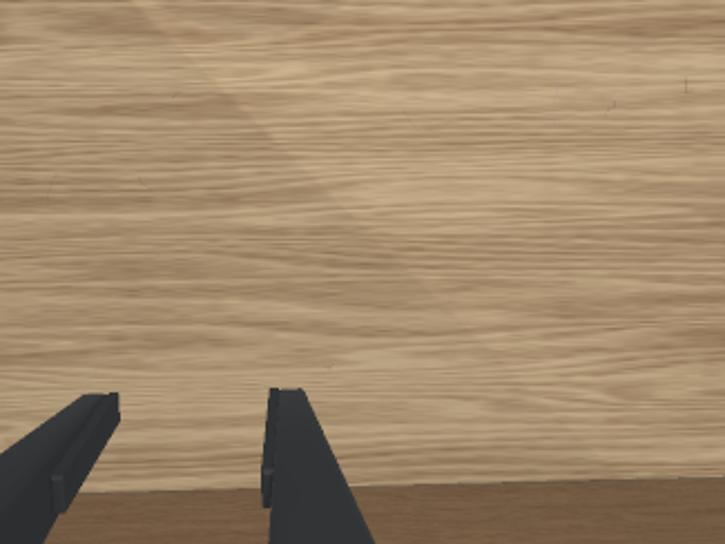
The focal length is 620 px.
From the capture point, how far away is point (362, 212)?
20.9 centimetres

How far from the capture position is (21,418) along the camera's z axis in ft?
0.691

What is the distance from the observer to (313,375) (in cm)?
21.8

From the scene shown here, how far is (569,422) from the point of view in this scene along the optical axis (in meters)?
0.231

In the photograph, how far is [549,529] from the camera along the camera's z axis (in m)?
0.672

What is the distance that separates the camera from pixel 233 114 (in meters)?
0.198

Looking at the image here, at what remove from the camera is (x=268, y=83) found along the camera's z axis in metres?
0.197

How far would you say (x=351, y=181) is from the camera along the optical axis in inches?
8.14
